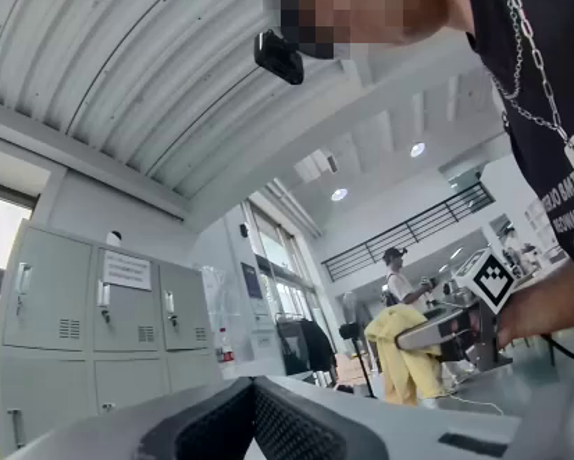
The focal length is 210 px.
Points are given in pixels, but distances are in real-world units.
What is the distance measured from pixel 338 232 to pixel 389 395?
6.43 metres

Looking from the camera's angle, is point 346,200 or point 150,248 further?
point 346,200

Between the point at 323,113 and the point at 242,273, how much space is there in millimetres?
1782

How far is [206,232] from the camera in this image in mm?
2172

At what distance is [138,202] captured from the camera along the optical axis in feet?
4.97

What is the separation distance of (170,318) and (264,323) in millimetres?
1614

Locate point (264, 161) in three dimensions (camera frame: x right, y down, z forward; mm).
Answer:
(-170, -558, 1721)

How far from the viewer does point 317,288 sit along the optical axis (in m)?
5.50

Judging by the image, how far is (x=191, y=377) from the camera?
68.6 cm

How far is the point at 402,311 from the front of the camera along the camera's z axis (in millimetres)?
297

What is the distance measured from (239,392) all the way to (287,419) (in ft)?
0.09

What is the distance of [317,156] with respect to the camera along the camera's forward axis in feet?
16.60

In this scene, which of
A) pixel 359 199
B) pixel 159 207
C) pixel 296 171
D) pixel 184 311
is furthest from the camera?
pixel 359 199

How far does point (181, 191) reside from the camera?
6.277 feet

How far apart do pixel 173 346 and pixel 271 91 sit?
71.45 inches

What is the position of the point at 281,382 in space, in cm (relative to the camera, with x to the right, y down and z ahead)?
(0.0, 7.6, 8.8)

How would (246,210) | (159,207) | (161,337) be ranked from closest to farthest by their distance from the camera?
(161,337) < (159,207) < (246,210)

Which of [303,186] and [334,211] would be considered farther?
[334,211]

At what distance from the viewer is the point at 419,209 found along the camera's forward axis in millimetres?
5732

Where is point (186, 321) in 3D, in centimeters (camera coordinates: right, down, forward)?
(-46.6, 42.4, 84.5)

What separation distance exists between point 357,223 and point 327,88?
511.2cm

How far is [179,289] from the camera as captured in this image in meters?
0.92

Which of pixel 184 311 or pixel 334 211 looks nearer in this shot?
pixel 184 311
